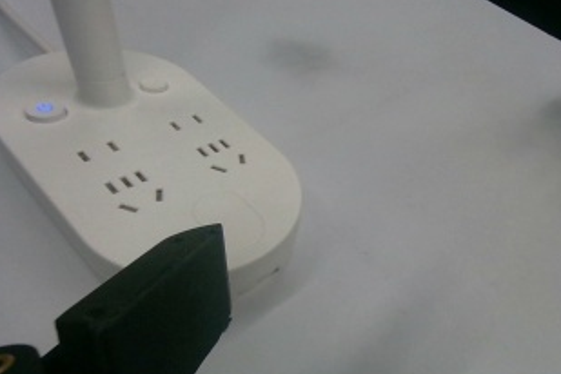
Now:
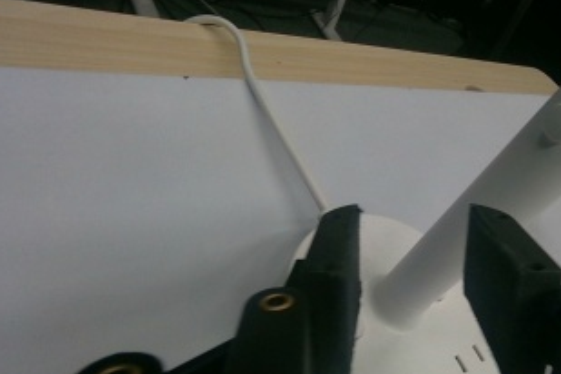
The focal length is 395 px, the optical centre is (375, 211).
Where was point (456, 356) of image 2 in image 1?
[171, 122]
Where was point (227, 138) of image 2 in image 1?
out of view
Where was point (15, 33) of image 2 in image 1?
out of view
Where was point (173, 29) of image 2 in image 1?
out of view
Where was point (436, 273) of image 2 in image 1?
[74, 30]
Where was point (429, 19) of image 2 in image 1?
out of view
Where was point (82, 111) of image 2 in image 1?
out of view
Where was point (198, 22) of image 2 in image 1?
out of view
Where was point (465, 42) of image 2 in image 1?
out of view
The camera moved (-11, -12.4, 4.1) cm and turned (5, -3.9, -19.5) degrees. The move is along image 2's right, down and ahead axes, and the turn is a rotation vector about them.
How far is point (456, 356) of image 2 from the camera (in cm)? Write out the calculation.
In image 1: (171, 122)
Lens distortion: small
With the camera's turn undone = (171, 122) rotated by (-5, 3.9, 19.5) degrees = (241, 104)
Shift in y = 104 − 356 = -252 px
Pixels from centre = 104 − 211 = -107 px
Depth = (focal length × move down − pixels from centre × move ahead) / shift = (395 × (-12.4) − (-107) × 4.1) / (-252) = (-4898 − (-438.7)) / (-252) = -4459.3 / (-252) = 17.7 cm
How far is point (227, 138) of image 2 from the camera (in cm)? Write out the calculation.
In image 1: out of view, so can't triangulate
Estimated depth ≈ 23.3 cm
